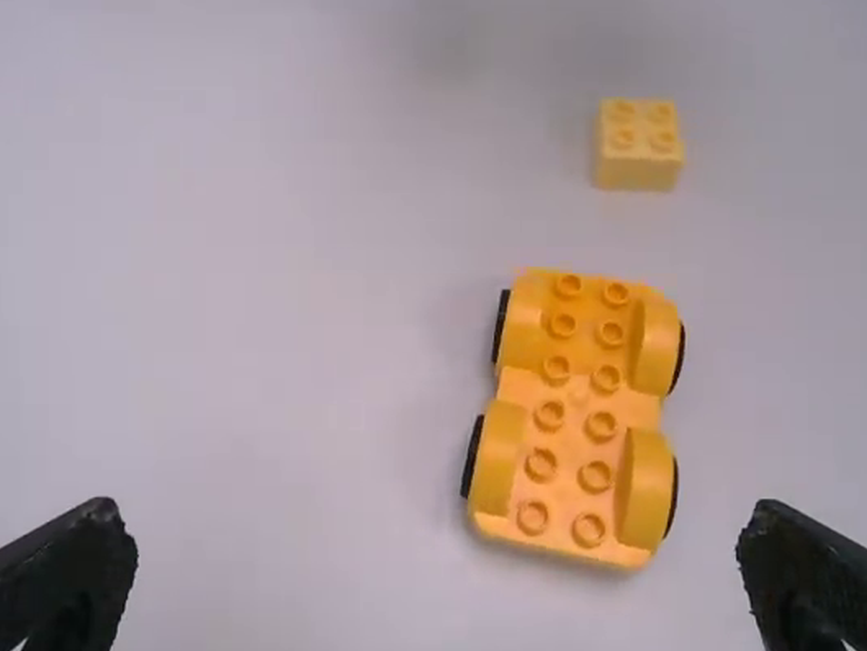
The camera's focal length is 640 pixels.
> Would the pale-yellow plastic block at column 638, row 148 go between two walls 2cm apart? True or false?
false
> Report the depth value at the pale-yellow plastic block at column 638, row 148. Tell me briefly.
25.8cm, roughly.
